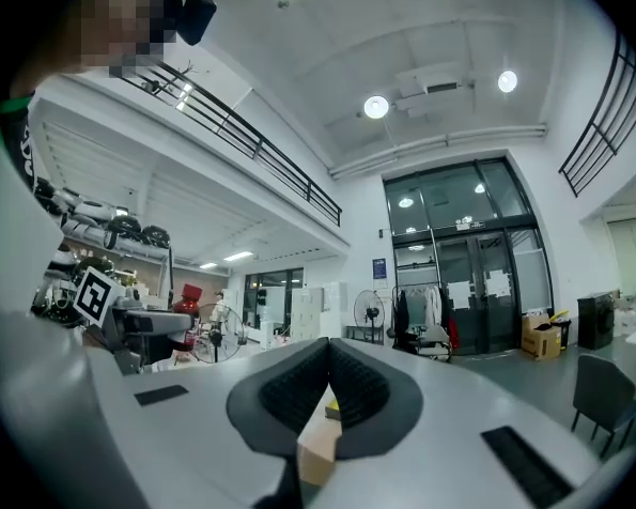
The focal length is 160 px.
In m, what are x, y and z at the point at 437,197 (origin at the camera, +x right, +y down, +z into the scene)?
(3.092, -1.518, 3.477)

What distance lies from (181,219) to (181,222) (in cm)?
17.3

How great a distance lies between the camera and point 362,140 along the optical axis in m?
4.448

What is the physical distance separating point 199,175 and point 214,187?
0.232 m

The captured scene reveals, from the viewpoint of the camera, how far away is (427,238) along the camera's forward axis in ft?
10.996

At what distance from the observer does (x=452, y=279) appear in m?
2.875

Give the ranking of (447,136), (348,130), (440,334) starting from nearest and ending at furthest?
(440,334) < (447,136) < (348,130)

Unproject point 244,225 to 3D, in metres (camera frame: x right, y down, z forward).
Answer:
(-1.540, -0.615, 3.219)

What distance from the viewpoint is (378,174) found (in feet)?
13.780

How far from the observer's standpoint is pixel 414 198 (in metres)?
3.837

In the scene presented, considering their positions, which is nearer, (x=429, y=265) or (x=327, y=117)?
(x=429, y=265)

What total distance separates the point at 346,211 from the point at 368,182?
1.077 metres

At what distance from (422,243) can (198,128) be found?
4.530m

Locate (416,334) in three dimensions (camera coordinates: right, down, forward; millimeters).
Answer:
(2140, 1750, 2967)

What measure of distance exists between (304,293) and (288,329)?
173.1cm

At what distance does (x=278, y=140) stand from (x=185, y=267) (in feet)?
18.685

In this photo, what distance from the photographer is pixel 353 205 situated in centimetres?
442.5

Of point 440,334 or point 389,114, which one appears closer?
point 440,334

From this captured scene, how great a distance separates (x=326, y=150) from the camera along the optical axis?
173.84 inches

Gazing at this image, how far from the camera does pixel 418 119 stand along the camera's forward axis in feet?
10.881

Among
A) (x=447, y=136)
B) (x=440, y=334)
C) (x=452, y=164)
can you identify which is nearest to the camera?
(x=440, y=334)

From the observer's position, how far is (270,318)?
5414 mm
